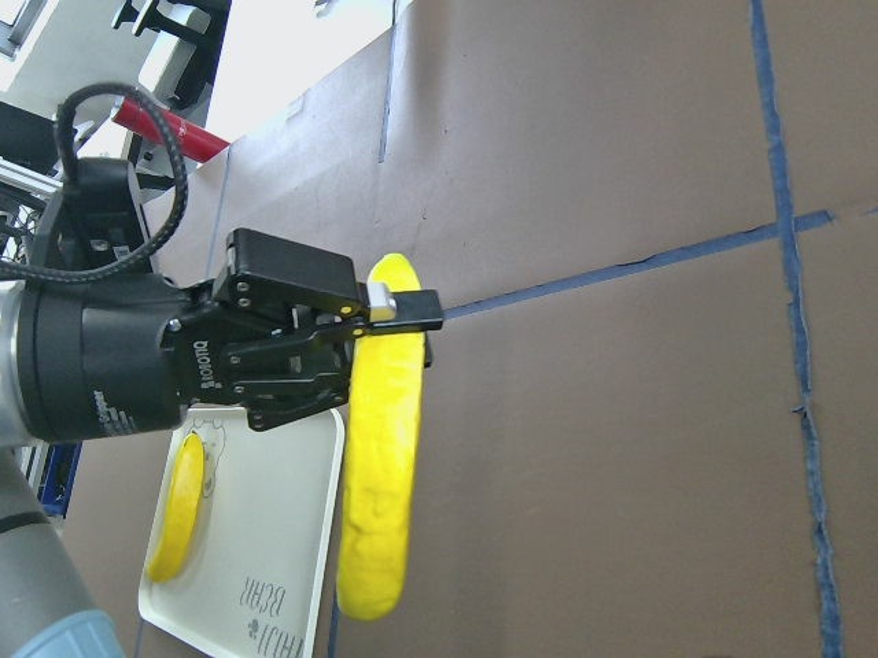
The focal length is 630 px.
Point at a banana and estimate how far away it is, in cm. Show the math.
Pixel: (187, 479)
Endpoints: (162, 582), (198, 437)
Apparent size = sqrt((198 - 162)**2 + (582 - 437)**2) = 149 px
Real size ~ 17.6 cm
Depth = focal length * real size / apparent size = 630 * 17.6 / 149 = 74.4 cm
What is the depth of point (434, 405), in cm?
55.2
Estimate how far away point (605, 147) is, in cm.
49.6
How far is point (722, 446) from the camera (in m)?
0.374
